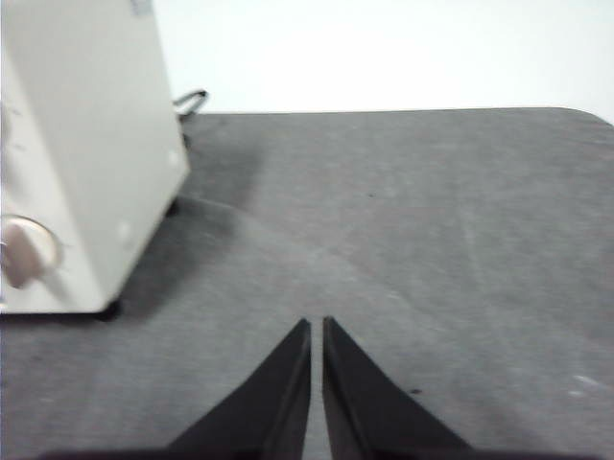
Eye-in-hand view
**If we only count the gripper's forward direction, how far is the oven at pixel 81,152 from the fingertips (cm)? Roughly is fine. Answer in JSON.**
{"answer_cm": 14}

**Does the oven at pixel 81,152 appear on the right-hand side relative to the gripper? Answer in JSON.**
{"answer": false}

